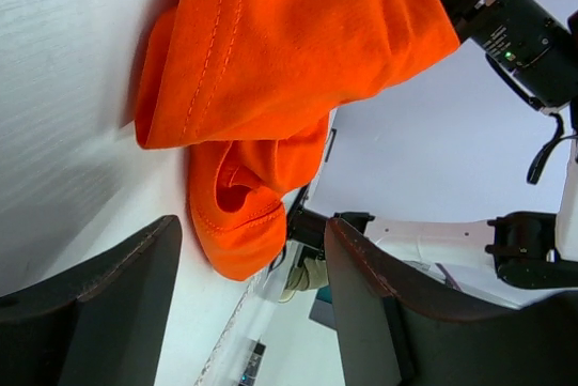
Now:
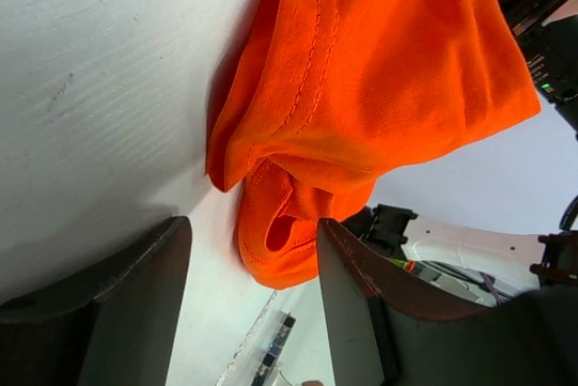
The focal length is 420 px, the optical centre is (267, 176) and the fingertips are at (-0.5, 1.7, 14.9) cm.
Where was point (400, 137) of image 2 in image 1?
[329, 57]
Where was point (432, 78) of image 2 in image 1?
[354, 3]
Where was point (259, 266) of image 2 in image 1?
[214, 236]
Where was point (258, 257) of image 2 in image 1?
[211, 223]
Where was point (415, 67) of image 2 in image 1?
out of view
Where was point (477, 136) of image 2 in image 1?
[403, 68]
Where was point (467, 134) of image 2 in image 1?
[394, 61]
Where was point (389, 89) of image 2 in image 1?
[313, 12]
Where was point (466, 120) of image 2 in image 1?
[390, 45]
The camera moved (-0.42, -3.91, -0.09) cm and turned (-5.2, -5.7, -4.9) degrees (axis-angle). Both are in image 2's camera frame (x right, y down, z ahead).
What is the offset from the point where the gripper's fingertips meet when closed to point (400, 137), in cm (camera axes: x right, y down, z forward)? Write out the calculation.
In image 1: (329, 57)
Lens distortion: small
Without the rotation = (329, 57) rotated by (5.2, 5.7, 4.9) degrees = (387, 19)
Shift in y = 19 - 137 = -118 px
Pixels from centre = 19 - 176 = -157 px
Depth = (focal length * move down - pixels from centre * move ahead) / shift = (420 * (-3.91) - (-157) * (-0.09)) / (-118) = (-1642.2 - 14.13) / (-118) = -1656.33 / (-118) = 14.0 cm
Right of the camera = (x - centre x) * depth / focal length = (400 - 267) * 14.0 / 420 = 4.4 cm
Down from the camera = (y - centre y) * depth / focal length = (137 - 176) * 14.0 / 420 = -1.3 cm
Offset = (right, down, depth) - fingertips = (4.4, -1.3, 14.0) - (-0.5, 1.7, 14.9) = (4.9, -3.0, -0.9) cm
If I closed now, would that point be between the fingertips? no
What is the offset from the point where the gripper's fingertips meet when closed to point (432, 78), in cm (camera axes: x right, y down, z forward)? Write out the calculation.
In image 1: (354, 3)
Lens distortion: small
Without the rotation = (354, 3) rotated by (5.2, 5.7, 4.9) degrees = (421, -39)
Shift in y = -39 - 78 = -117 px
Pixels from centre = -39 - 176 = -215 px
Depth = (focal length * move down - pixels from centre * move ahead) / shift = (420 * (-3.91) - (-215) * (-0.09)) / (-117) = (-1642.2 - 19.35) / (-117) = -1661.55 / (-117) = 14.2 cm
Right of the camera = (x - centre x) * depth / focal length = (432 - 267) * 14.2 / 420 = 5.6 cm
Down from the camera = (y - centre y) * depth / focal length = (78 - 176) * 14.2 / 420 = -3.3 cm
Offset = (right, down, depth) - fingertips = (5.6, -3.3, 14.2) - (-0.5, 1.7, 14.9) = (6.1, -5.0, -0.7) cm
If I closed now, would that point be between the fingertips? no
